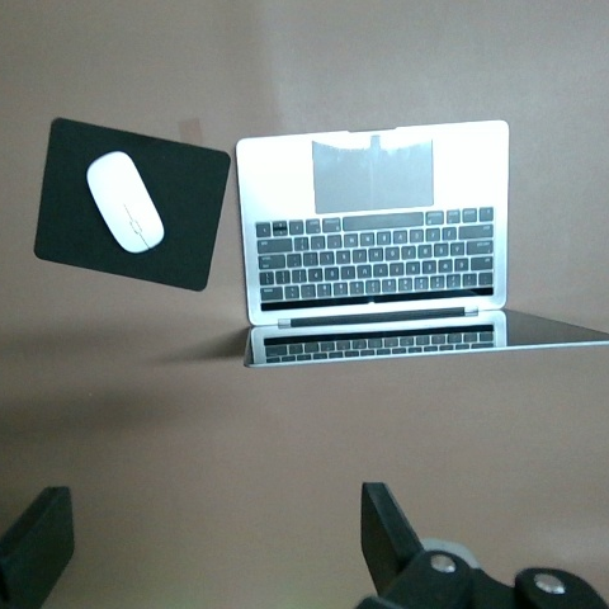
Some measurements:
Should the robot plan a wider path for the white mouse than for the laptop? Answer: No
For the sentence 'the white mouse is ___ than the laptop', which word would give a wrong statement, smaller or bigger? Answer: Bigger
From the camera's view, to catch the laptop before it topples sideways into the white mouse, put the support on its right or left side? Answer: Left
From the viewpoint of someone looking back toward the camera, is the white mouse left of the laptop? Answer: No
